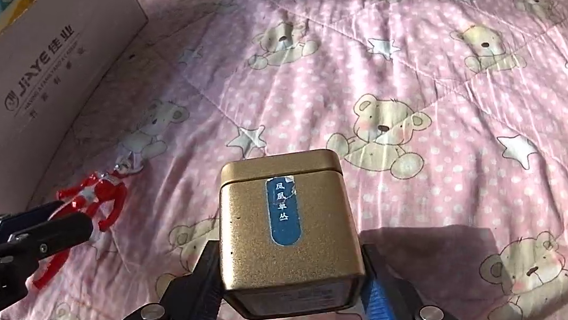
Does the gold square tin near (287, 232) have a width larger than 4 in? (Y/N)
N
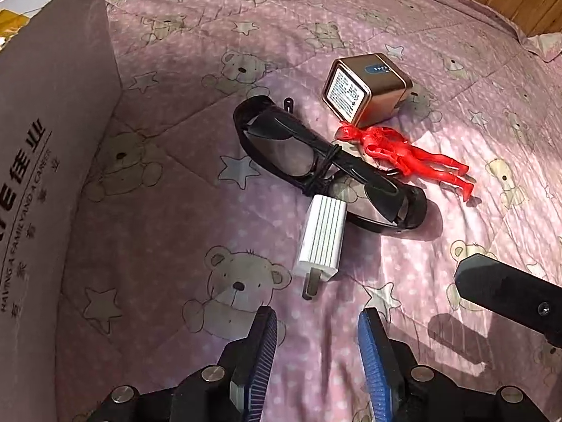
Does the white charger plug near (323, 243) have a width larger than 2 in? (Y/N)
N
